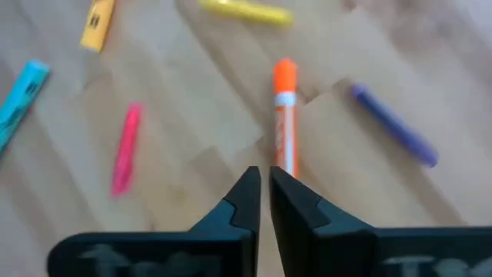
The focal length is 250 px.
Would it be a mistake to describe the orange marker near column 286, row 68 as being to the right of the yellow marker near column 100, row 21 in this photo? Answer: no
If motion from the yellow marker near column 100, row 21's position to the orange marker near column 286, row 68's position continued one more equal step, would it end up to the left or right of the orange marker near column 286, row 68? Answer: right
